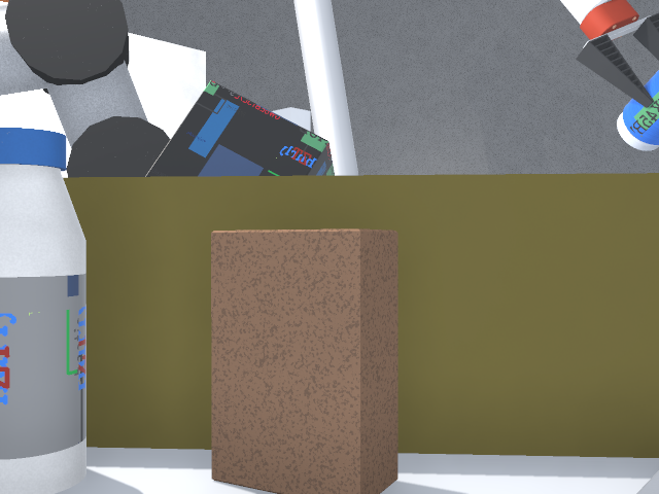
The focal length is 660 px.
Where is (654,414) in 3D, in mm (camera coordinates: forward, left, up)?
(279, -137, -70)

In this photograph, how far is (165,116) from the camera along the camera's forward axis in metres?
1.209

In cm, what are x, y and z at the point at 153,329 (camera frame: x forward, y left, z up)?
(29.2, 7.7, -3.7)

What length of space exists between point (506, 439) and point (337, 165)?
2.109 ft

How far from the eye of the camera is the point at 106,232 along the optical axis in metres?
0.293

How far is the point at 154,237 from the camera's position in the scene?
29.2cm

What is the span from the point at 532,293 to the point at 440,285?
1.54 inches

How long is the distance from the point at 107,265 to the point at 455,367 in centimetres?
15.9

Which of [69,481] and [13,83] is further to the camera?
[13,83]

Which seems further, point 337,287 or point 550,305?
point 550,305

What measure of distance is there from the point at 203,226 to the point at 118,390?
0.268 ft

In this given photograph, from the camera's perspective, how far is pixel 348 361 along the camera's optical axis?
225mm

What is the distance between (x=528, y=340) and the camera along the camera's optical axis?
11.09 inches

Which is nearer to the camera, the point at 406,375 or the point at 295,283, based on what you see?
the point at 295,283

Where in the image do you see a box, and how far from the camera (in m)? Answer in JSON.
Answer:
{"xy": [305, 360], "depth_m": 0.233}

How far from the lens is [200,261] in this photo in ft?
0.953

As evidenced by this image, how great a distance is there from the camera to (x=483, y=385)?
0.283 m

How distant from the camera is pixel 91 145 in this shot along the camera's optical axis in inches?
22.58
